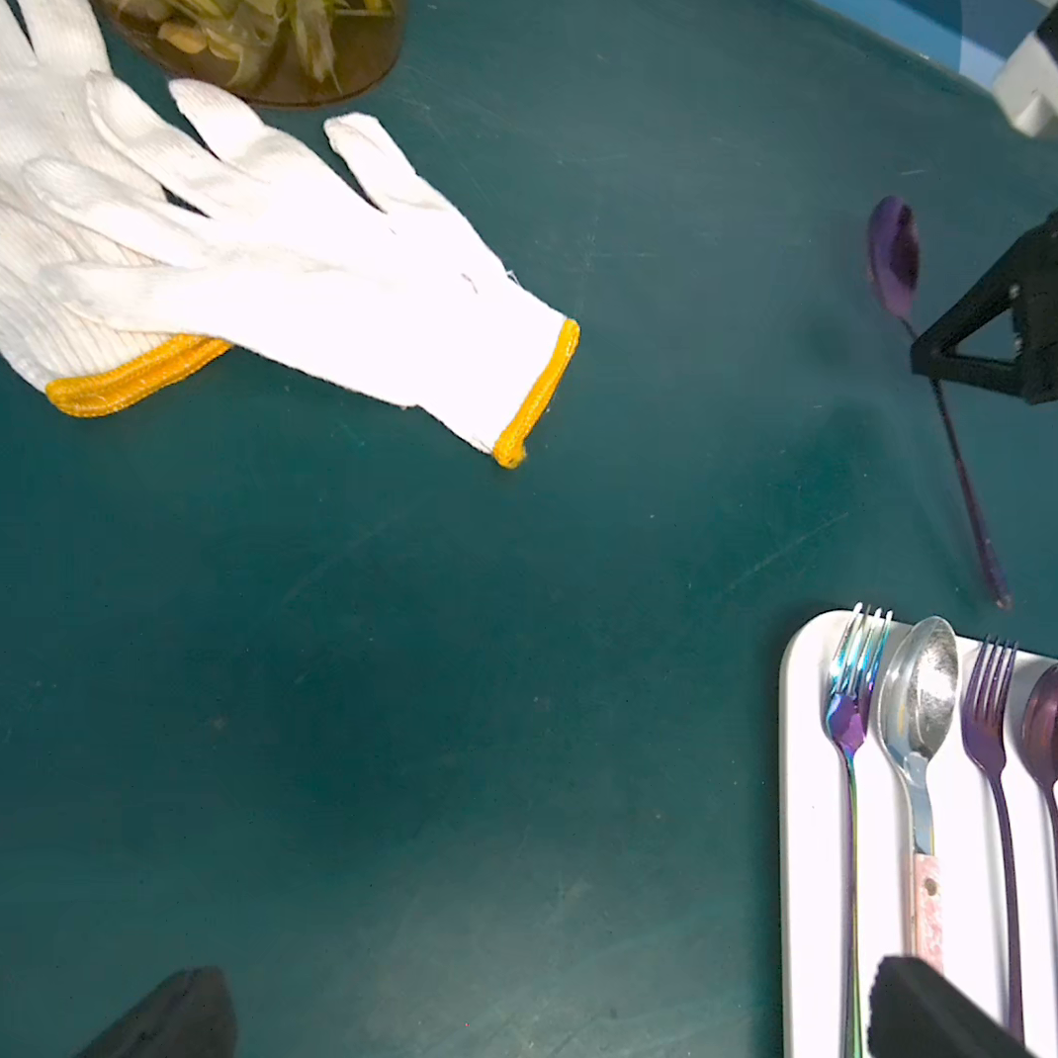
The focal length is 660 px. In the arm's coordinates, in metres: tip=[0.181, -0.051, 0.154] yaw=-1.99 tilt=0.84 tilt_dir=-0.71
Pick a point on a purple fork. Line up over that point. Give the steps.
Purple fork: pixel (983, 708)
Spot straight below the gripper: (425, 869)
Gap right in the image ≈ 0.249 m
Gap up in the image ≈ 0.058 m
Image right, in the arm's axes = (cos(yaw), sin(yaw)) = (cos(-1.99), sin(-1.99)) = (-0.407, -0.913)
Image up, in the arm's axes = (-sin(yaw), cos(yaw)) = (0.913, -0.407)
Move = gap right * image right + gap up * image up = 0.249 * (-0.407, -0.913) + 0.058 * (0.913, -0.407) = (-0.048, -0.251) m
Target = tip + move = (0.181, -0.051) + (-0.048, -0.251) = (0.133, -0.302) m
Length of the move = sqrt((-0.048)^2 + (-0.251)^2) = 0.256 m
Lined up to begin with (within 0.02 m)? 0.256 >= 0.02, so no
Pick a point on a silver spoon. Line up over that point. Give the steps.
Silver spoon: pixel (924, 671)
Spot straight below the gripper: (425, 869)
Gap right in the image ≈ 0.200 m
Gap up in the image ≈ 0.068 m
Image right, in the arm's axes = (cos(yaw), sin(yaw)) = (cos(-1.99), sin(-1.99)) = (-0.407, -0.913)
Image up, in the arm's axes = (-sin(yaw), cos(yaw)) = (0.913, -0.407)
Move = gap right * image right + gap up * image up = 0.200 * (-0.407, -0.913) + 0.068 * (0.913, -0.407) = (-0.019, -0.210) m
Target = tip + move = (0.181, -0.051) + (-0.019, -0.210) = (0.162, -0.261) m
Length of the move = sqrt((-0.019)^2 + (-0.210)^2) = 0.211 m
Lined up to begin with (within 0.02 m)? 0.211 >= 0.02, so no
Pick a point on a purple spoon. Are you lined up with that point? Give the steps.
Purple spoon: pixel (891, 226)
Spot straight below the gripper: (425, 869)
Gap right in the image ≈ 0.226 m
Gap up in the image ≈ 0.296 m
Image right, in the arm's axes = (cos(yaw), sin(yaw)) = (cos(-1.99), sin(-1.99)) = (-0.407, -0.913)
Image up, in the arm's axes = (-sin(yaw), cos(yaw)) = (0.913, -0.407)
Move = gap right * image right + gap up * image up = 0.226 * (-0.407, -0.913) + 0.296 * (0.913, -0.407) = (0.178, -0.327) m
Target = tip + move = (0.181, -0.051) + (0.178, -0.327) = (0.359, -0.378) m
Length of the move = sqrt(0.178^2 + (-0.327)^2) = 0.372 m
Lined up (within 0.02 m)? 0.372 >= 0.02, so no
